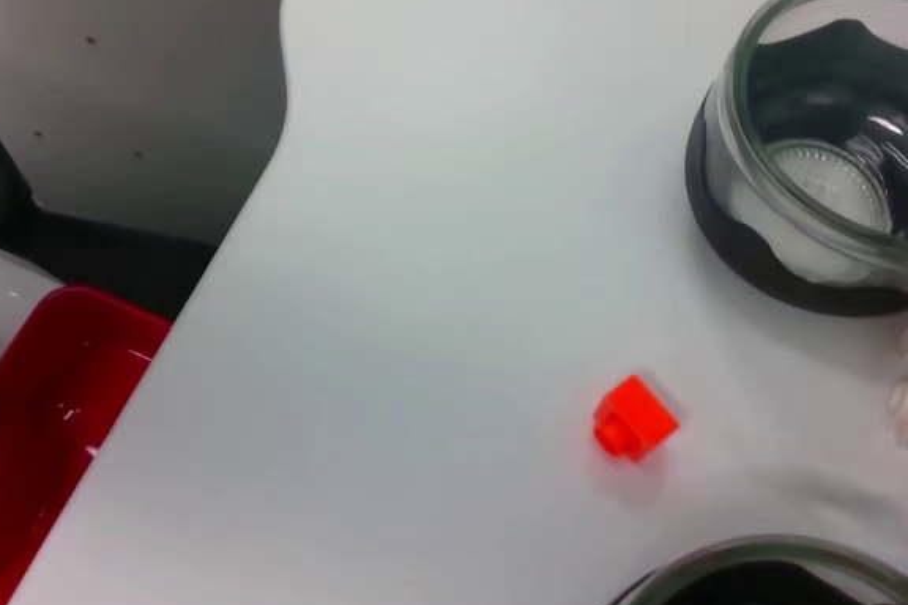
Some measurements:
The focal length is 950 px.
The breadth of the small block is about 2 centimetres.
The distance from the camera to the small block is 21 centimetres.
